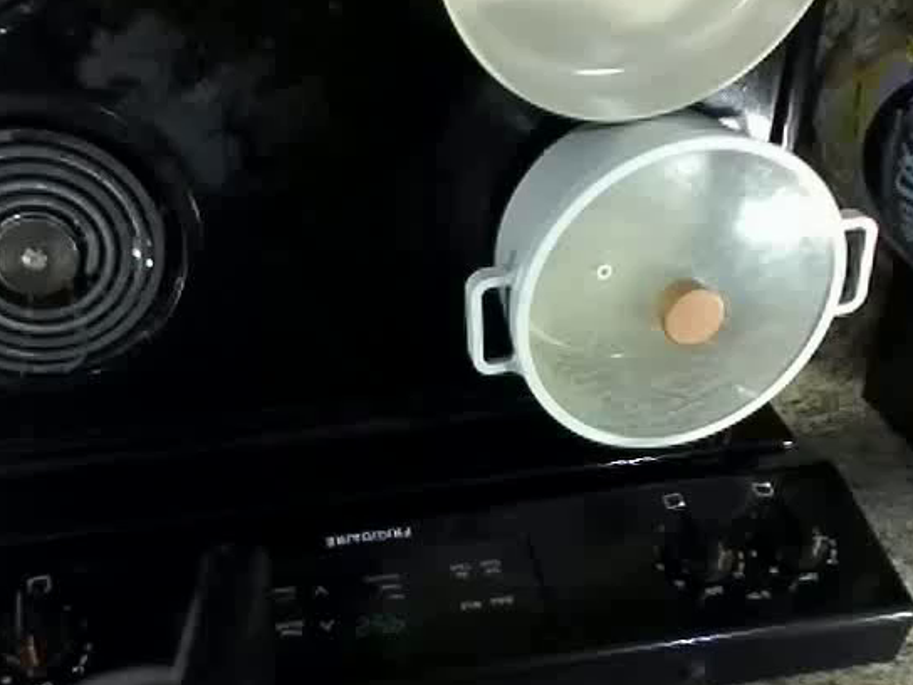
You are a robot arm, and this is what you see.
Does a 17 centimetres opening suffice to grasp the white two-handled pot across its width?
nope
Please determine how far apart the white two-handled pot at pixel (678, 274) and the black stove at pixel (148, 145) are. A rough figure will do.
about 38 centimetres
